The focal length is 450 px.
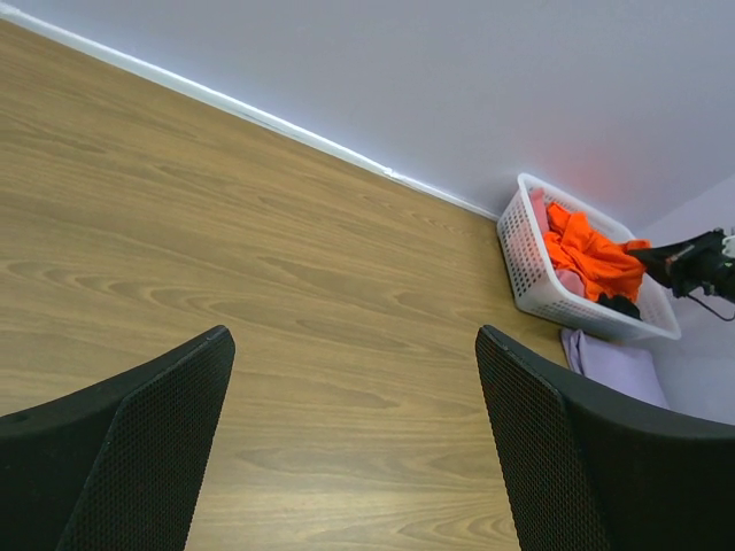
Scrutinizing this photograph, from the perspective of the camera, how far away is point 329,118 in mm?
688

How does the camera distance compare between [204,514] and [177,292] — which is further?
[177,292]

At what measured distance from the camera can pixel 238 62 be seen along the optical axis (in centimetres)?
60.8

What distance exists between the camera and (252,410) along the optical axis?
0.425 meters

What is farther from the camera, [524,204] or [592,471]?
[524,204]

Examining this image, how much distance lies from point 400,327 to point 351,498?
221mm

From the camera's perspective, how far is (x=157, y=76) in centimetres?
59.3

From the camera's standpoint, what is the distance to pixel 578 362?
726mm

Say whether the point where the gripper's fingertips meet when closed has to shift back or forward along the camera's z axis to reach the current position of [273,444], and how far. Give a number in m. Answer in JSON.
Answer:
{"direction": "forward", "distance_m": 0.270}

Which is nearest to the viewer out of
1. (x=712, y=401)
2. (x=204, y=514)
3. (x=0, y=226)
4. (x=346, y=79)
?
(x=204, y=514)

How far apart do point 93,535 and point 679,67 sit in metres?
0.837

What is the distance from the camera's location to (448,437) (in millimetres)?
532

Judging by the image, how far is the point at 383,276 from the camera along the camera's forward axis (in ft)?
2.023

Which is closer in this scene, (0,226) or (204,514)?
(204,514)

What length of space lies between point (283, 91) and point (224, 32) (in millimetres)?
106

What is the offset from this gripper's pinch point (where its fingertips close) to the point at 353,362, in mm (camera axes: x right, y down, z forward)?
(-14, 74, 367)

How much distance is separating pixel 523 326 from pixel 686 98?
1.425 ft

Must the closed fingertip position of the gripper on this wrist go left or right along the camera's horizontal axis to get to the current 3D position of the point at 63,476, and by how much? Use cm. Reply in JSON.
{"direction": "left", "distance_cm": 4.1}

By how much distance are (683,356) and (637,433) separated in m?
0.937

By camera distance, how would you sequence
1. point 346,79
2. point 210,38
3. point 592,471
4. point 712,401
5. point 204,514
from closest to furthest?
point 592,471 → point 204,514 → point 210,38 → point 346,79 → point 712,401

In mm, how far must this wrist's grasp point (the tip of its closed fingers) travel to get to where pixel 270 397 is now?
321

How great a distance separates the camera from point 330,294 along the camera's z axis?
21.66 inches

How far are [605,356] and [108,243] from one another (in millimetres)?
755

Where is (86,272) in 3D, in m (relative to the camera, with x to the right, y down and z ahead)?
(-0.261, -0.008, 0.409)

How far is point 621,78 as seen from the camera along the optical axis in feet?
2.157

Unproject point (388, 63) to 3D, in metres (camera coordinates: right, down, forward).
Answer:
(0.025, -0.302, 0.621)

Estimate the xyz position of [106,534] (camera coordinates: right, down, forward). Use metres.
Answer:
(-0.048, 0.046, 0.080)
